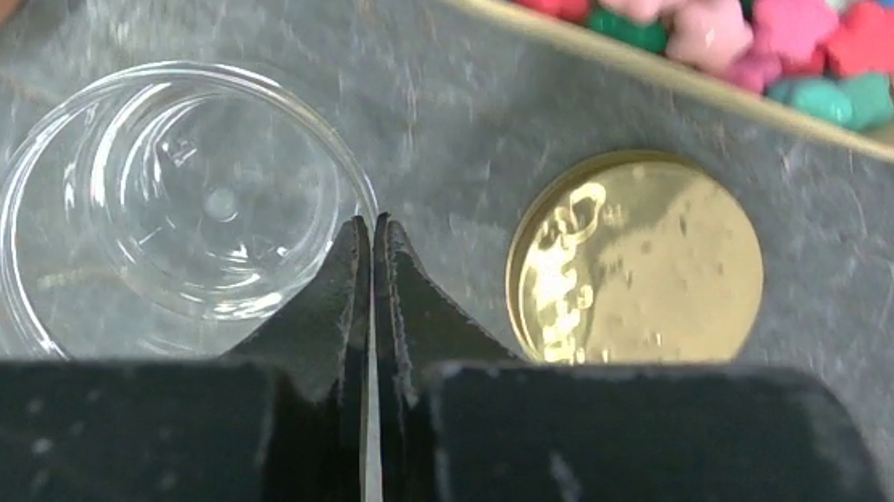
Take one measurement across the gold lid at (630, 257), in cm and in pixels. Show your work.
Actual size ≈ 8.1 cm
Edges: (509, 257), (761, 257)
Size in pixels = 761 - 509 = 252 px
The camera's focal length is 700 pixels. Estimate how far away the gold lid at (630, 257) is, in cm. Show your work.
Depth = focal length · actual size / size in pixels = 700 · 8.1 / 252 = 22.5 cm
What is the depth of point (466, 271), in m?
0.232
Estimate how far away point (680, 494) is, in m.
0.030
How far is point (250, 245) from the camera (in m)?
0.226
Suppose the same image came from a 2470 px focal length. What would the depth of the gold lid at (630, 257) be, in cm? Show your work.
Depth = focal length · actual size / size in pixels = 2470 · 8.1 / 252 = 79.4 cm
